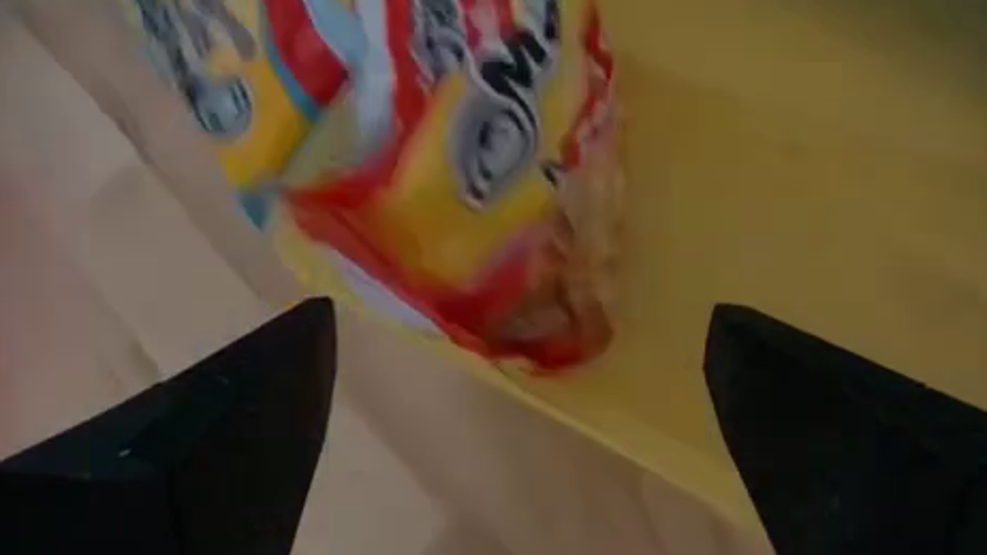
### How much must you move, and which ways, to put your fingers on the yellow tray at x=808, y=101?
Right by 3.7 in, up by 0.6 in and forward by 4.6 in

